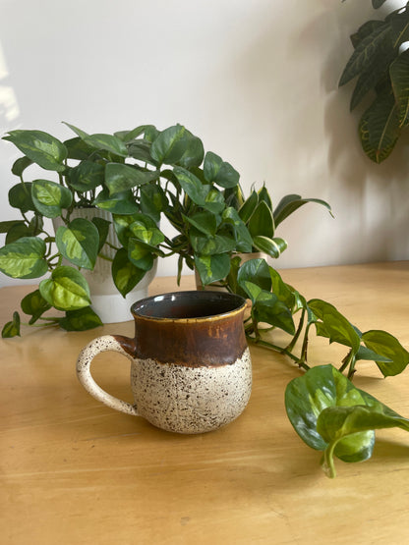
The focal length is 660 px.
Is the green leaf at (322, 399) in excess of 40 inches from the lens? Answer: No.
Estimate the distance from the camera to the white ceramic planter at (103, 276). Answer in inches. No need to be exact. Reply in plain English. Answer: Seen from the camera, the white ceramic planter at (103, 276) lies at a depth of 31 inches.
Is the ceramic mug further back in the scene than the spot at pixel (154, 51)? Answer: No.
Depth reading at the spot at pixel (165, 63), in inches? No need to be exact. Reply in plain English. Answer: From the viewpoint of this photo, the spot at pixel (165, 63) is 45 inches away.
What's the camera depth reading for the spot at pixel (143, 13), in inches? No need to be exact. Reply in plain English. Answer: Looking through the camera, the spot at pixel (143, 13) is about 44 inches away.
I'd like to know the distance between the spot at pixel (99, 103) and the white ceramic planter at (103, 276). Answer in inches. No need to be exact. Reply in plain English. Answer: Measured in 3D, the distance from the spot at pixel (99, 103) to the white ceramic planter at (103, 276) is 18 inches.
